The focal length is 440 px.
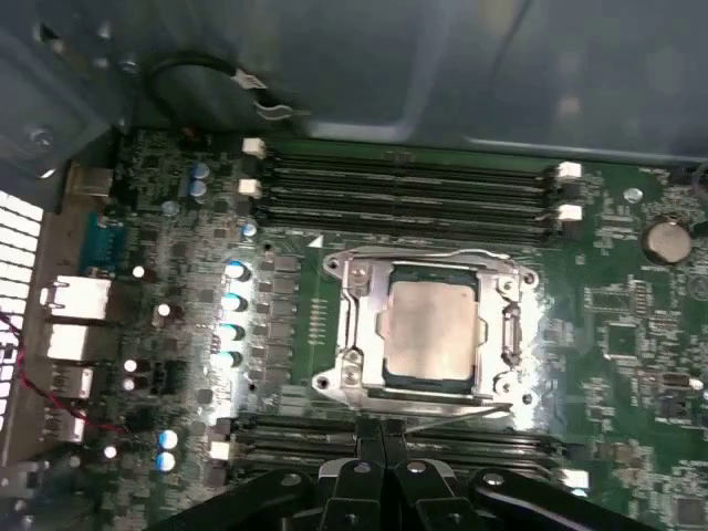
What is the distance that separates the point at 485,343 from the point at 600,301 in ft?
0.205

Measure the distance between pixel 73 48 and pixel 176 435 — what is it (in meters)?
0.154

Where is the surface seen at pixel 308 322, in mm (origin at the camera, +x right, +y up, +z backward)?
(-20, -24, -206)

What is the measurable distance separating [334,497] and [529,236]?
15.9cm

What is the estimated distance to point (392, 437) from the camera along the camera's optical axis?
0.455ft

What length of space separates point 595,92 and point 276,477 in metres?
0.176

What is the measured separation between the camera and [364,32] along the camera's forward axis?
0.486ft

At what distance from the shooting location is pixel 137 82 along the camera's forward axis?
6.98 inches

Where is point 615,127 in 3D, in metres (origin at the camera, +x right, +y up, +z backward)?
(0.117, 0.063, -0.192)

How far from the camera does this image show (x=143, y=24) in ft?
0.492

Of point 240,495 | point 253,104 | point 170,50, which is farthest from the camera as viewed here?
point 253,104

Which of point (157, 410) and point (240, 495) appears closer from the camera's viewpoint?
point (240, 495)

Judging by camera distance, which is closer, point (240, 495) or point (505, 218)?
point (240, 495)

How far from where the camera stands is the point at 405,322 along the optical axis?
0.199 meters

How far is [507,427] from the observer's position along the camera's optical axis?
0.651 ft

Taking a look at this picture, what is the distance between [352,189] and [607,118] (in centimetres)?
11.6

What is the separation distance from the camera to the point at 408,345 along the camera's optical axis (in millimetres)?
197

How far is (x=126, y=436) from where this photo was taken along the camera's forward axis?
0.636ft

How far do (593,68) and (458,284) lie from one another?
10.0 cm

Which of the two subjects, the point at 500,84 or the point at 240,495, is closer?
the point at 240,495

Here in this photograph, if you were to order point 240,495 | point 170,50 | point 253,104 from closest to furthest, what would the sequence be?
point 240,495, point 170,50, point 253,104

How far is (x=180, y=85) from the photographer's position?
0.600 feet

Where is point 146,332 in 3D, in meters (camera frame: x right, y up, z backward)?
(-0.096, -0.029, -0.204)
